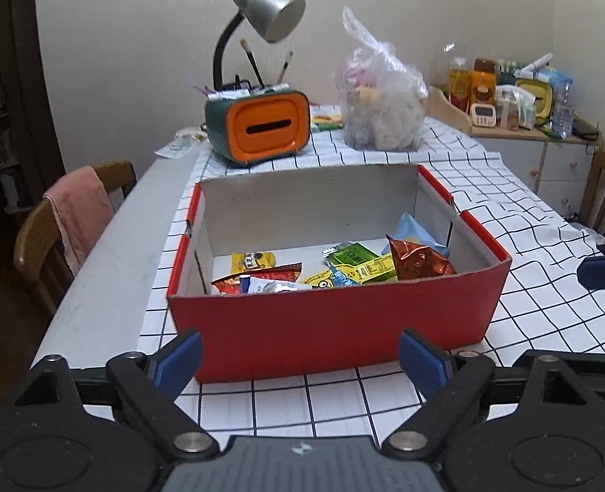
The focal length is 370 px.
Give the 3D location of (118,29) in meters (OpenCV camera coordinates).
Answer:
(-0.578, -0.681, 0.894)

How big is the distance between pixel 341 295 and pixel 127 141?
1110mm

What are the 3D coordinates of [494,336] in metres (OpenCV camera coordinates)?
(0.202, 0.095, 0.340)

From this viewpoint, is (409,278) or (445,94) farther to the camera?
(445,94)

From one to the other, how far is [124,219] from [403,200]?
45.3 centimetres

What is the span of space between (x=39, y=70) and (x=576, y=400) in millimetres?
3078

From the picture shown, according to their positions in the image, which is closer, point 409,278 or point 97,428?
point 97,428

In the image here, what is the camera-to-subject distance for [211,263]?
450 mm

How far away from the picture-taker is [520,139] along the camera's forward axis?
0.886 metres

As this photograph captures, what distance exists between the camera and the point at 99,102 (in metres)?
1.012

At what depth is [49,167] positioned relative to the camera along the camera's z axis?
2268mm

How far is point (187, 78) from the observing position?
1.017m

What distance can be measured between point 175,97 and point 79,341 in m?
0.916

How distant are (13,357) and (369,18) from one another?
1.962 meters

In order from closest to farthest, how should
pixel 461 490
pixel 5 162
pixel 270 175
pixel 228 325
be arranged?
pixel 461 490, pixel 228 325, pixel 270 175, pixel 5 162

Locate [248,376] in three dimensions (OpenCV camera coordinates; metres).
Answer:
(-0.048, 0.116, 0.310)

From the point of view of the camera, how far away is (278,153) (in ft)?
2.458

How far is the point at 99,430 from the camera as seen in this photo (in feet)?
0.187

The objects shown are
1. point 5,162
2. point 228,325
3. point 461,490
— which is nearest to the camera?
point 461,490

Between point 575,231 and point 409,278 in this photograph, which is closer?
point 409,278

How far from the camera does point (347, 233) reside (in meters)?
0.484

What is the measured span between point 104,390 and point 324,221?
16.09 inches

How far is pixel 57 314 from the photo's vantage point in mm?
385
